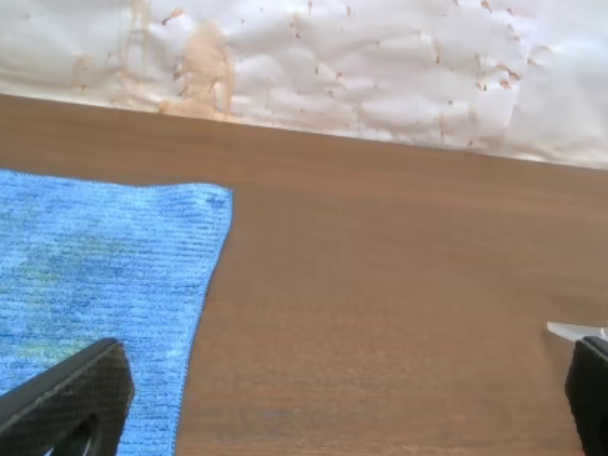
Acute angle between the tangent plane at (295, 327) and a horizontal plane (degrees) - 0 degrees
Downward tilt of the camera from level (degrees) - 35 degrees
